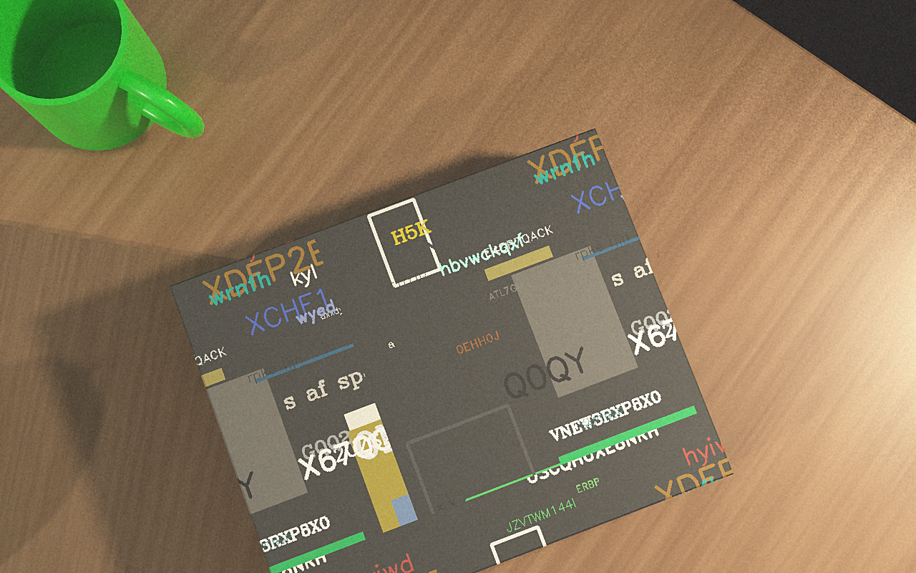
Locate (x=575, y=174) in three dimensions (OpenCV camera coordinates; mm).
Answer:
(54, -52, 692)

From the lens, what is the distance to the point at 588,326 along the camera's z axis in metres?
0.682

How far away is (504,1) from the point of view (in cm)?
77.0

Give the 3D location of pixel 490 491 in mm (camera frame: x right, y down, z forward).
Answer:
(15, 92, 672)

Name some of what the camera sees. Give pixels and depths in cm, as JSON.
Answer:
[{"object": "box", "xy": [452, 374], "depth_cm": 67.9}]

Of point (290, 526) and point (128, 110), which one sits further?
point (128, 110)

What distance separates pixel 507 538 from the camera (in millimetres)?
669

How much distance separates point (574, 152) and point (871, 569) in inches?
9.84

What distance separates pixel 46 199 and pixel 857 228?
40.9 centimetres

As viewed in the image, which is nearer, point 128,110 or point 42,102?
point 42,102

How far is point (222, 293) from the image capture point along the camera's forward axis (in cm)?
68.5

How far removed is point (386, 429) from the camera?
0.676 m

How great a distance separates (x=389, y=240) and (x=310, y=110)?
11.0cm

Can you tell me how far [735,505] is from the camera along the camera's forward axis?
0.732m

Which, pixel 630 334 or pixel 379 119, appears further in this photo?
pixel 379 119

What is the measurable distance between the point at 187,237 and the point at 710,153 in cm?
26.8

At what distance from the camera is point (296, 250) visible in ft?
2.257

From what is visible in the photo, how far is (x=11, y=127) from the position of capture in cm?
76.2
